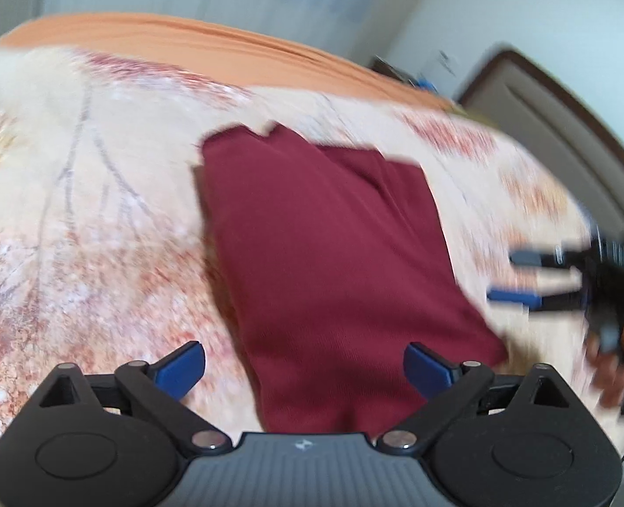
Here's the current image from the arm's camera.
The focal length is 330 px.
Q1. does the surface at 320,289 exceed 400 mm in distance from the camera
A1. no

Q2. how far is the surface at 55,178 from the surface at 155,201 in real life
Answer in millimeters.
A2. 90

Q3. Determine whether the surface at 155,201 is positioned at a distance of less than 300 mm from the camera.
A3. yes

